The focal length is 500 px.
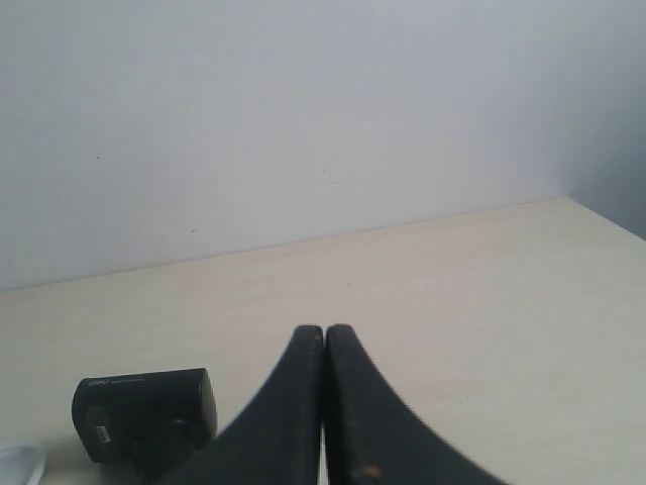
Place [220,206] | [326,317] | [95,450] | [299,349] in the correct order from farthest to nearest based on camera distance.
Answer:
[220,206], [326,317], [95,450], [299,349]

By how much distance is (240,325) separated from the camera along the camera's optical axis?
535mm

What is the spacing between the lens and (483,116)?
654mm

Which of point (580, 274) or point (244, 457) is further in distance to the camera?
point (580, 274)

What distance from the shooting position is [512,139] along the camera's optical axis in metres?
0.67

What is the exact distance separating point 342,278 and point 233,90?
262 mm

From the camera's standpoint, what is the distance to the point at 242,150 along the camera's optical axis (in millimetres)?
634

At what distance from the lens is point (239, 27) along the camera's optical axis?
568 mm

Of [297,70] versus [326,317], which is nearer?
[326,317]

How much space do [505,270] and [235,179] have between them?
350 millimetres

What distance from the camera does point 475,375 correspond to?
42.4cm

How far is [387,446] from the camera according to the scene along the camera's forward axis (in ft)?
0.23

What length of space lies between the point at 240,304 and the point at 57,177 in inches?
11.09

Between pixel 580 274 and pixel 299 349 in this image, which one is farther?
pixel 580 274

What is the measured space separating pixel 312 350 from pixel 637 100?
738mm

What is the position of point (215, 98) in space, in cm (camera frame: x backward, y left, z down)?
(-60.1, 12.8, -14.9)

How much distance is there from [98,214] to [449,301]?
45.1 cm

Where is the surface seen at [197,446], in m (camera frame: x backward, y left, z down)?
(-0.362, 0.090, 0.162)

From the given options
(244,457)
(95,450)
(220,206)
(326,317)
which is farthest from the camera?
(220,206)

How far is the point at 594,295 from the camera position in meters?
0.51

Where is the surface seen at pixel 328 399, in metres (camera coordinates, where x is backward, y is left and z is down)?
(-0.098, -0.001, 0.035)

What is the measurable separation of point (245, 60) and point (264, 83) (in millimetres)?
34

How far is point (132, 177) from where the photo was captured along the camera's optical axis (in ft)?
2.07
